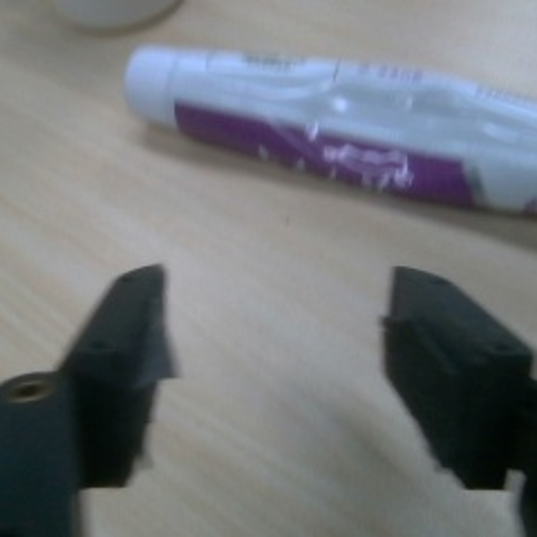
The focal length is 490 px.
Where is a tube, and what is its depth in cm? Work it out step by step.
Pixel: (419, 139)
Edges: (406, 195), (429, 71)
Apparent size = sqrt((429 - 406)^2 + (195 - 71)^2) = 126 px
Actual size: about 3.8 cm
Depth = focal length * actual size / apparent size = 490 * 3.8 / 126 = 14.8 cm
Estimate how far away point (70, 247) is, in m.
0.17
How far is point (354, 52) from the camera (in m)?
0.21
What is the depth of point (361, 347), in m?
0.14
